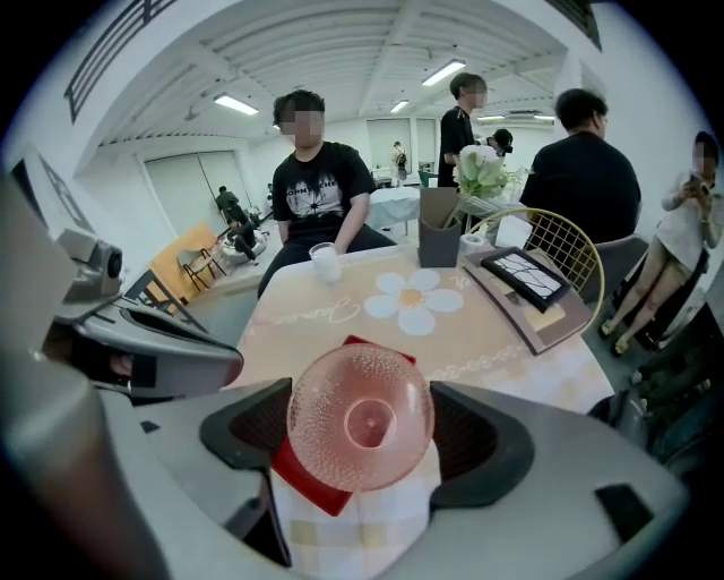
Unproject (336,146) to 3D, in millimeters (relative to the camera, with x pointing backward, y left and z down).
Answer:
(-626, 118, -668)

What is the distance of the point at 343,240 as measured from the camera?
2.377 ft

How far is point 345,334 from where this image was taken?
269 mm

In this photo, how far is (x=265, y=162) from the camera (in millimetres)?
3500

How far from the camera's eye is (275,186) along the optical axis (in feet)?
2.280

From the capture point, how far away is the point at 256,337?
289 mm

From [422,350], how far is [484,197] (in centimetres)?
36.2

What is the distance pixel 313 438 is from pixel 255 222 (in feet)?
13.102

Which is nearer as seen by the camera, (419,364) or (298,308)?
(419,364)

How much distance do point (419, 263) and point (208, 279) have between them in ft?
10.399

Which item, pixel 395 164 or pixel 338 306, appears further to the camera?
pixel 395 164

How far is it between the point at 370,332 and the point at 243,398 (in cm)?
22.3

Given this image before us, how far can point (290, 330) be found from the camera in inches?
11.53

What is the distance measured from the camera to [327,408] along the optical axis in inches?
2.79

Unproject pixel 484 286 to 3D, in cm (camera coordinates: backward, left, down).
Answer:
(-28.8, -23.4, -1.7)

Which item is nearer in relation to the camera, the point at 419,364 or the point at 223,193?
the point at 419,364

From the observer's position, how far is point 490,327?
0.756 ft
